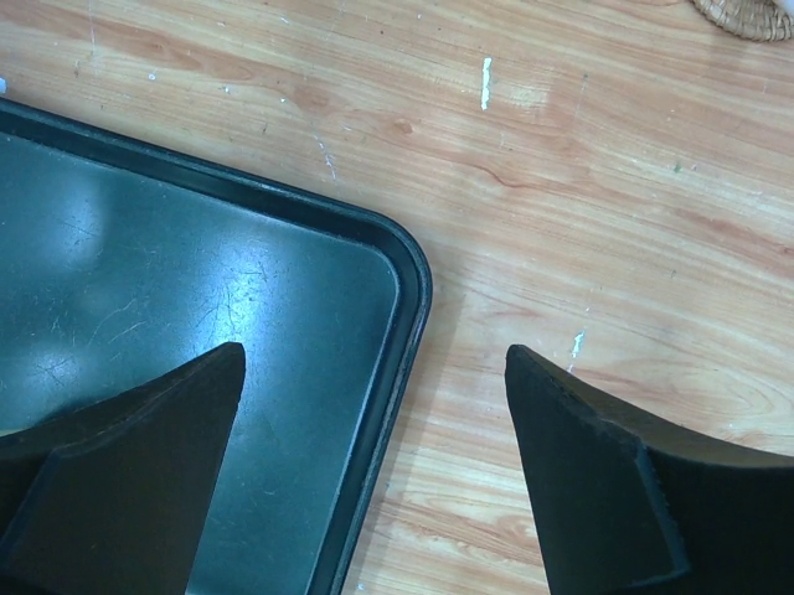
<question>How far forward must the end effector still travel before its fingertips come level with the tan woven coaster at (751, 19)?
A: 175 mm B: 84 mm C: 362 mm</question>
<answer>A</answer>
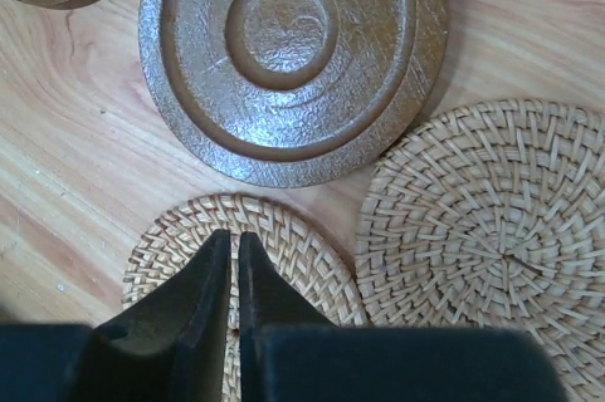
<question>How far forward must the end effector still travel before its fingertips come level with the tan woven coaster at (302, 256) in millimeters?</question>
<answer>15 mm</answer>
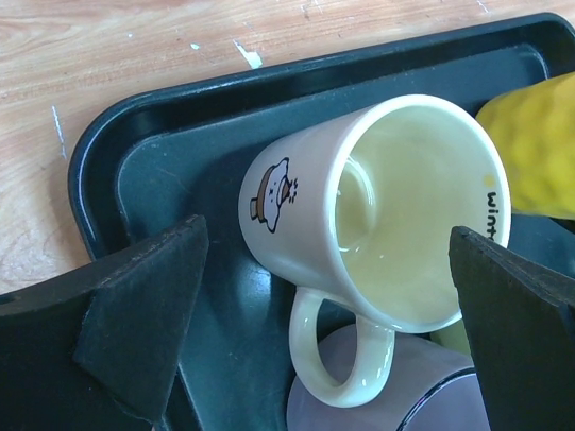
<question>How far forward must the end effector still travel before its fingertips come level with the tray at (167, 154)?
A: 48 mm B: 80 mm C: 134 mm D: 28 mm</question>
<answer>A</answer>
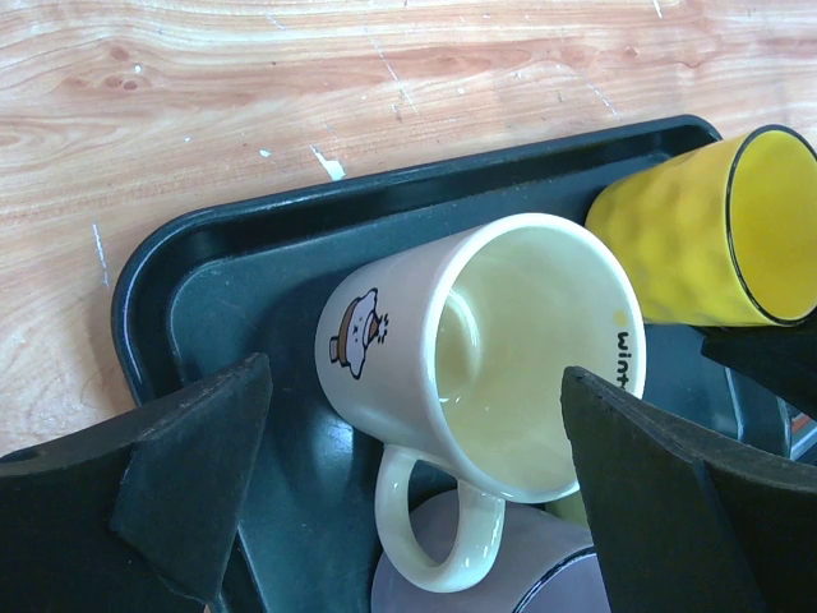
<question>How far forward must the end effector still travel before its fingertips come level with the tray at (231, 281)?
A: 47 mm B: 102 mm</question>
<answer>A</answer>
